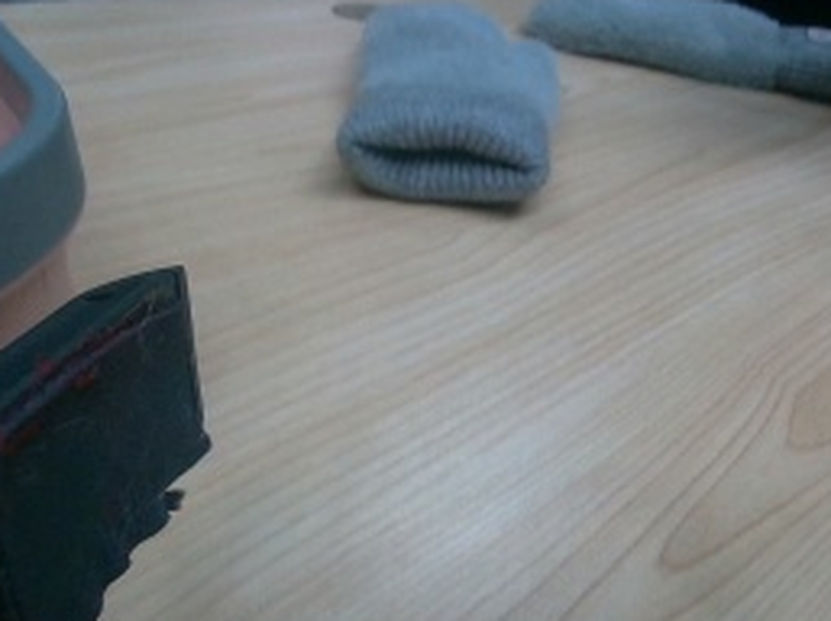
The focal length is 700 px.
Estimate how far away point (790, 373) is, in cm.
21.7
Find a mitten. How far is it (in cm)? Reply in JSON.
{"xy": [441, 140], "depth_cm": 26.1}
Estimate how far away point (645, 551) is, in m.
0.159
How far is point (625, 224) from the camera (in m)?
0.282
